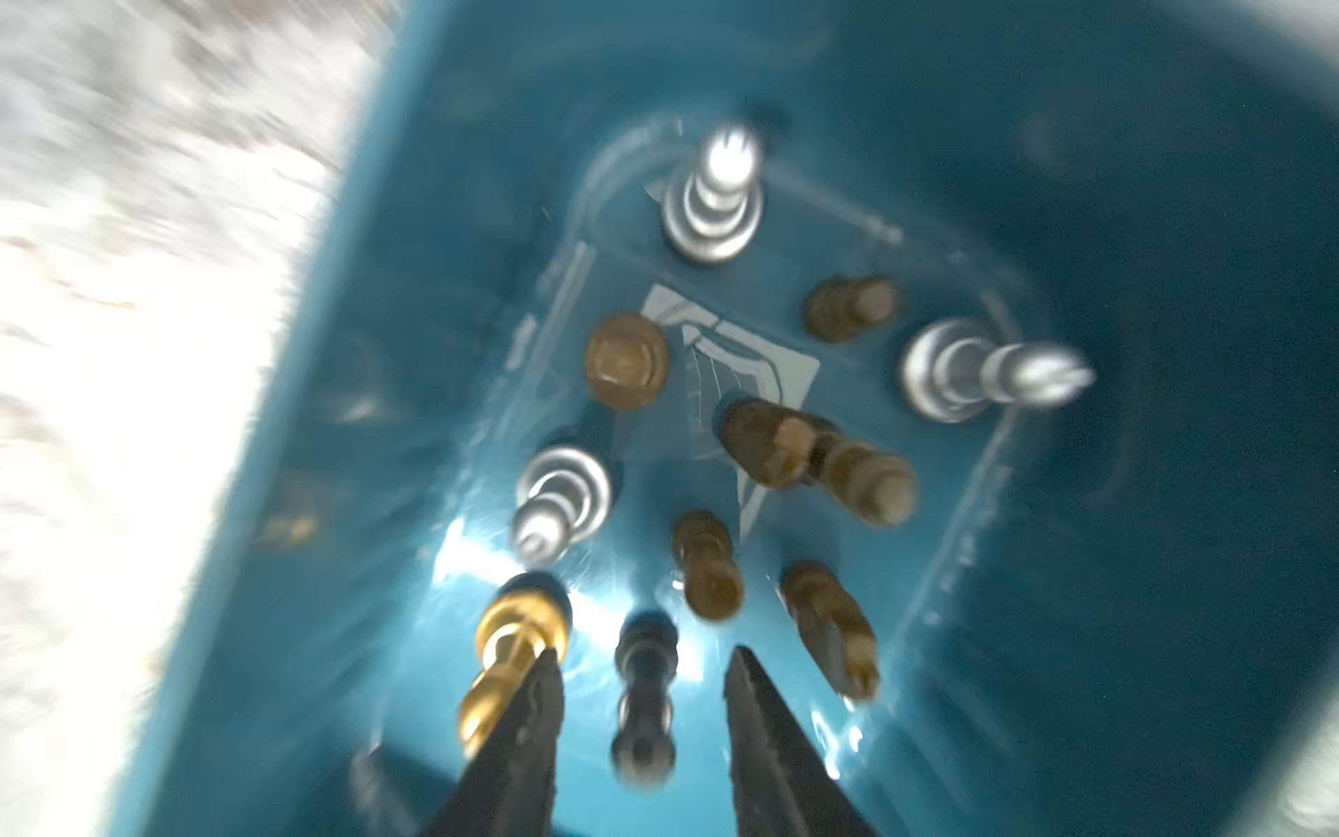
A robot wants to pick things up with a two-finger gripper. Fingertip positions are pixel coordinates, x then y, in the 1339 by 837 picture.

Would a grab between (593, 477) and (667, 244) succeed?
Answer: No

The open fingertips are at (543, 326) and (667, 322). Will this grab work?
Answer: No

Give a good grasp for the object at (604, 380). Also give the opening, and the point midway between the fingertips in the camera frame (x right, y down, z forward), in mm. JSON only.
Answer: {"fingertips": [[626, 277], [633, 444]], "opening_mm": 41, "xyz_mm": [-5, -12, 124]}

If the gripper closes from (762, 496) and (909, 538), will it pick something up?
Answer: No

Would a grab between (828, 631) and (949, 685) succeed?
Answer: No

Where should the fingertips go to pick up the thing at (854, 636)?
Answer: [[768, 707], [864, 495]]

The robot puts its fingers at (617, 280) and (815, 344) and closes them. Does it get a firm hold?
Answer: No

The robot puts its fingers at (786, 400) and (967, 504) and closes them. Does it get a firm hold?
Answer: No

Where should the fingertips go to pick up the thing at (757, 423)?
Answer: [[721, 508], [794, 359]]

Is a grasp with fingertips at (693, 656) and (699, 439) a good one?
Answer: No

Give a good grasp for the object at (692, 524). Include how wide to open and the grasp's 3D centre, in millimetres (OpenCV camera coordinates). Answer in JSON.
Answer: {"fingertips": [[637, 520], [770, 581]], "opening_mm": 40, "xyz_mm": [15, 36, 127]}

